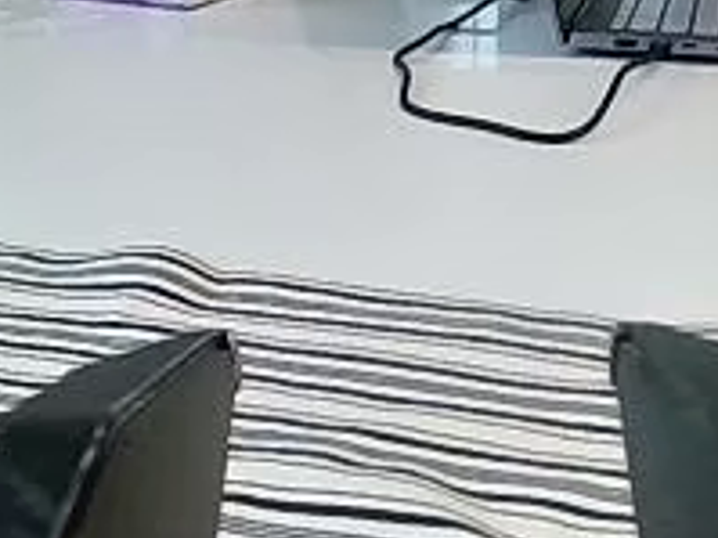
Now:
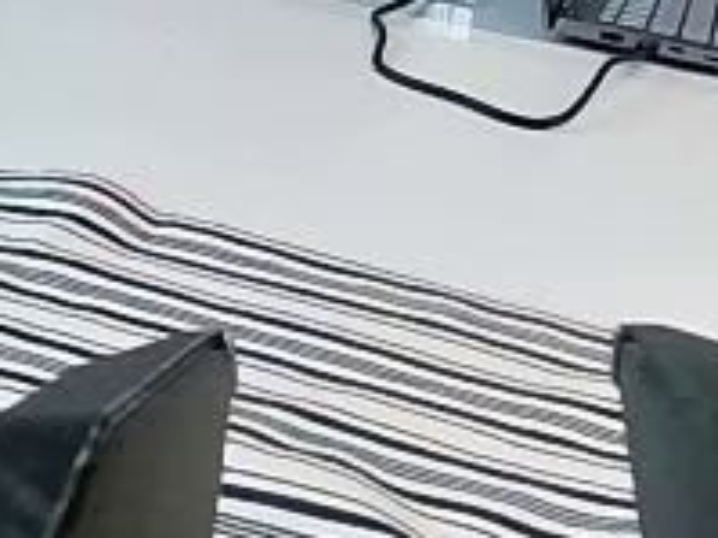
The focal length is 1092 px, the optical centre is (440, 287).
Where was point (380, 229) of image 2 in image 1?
[428, 260]
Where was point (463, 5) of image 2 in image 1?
[481, 33]
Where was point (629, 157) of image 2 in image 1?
[653, 158]
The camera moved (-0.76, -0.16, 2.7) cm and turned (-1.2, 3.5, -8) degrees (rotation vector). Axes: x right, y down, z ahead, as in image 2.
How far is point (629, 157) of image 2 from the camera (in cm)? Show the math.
In image 1: (653, 158)
Lens distortion: small
Without the rotation = (653, 158) rotated by (1.2, -3.5, 8) degrees = (602, 162)
Disparity in x = 602 − 629 = -27 px
Pixels from centre = 602 − 440 = 162 px
Depth = (focal length × move right − pixels from centre × move ahead) ÷ disparity = (1092 × (-0.76) − 162 × 2.7) ÷ (-27) = (-829.92 − 437.4) ÷ (-27) = -1267.32 ÷ (-27) = 46.9 cm
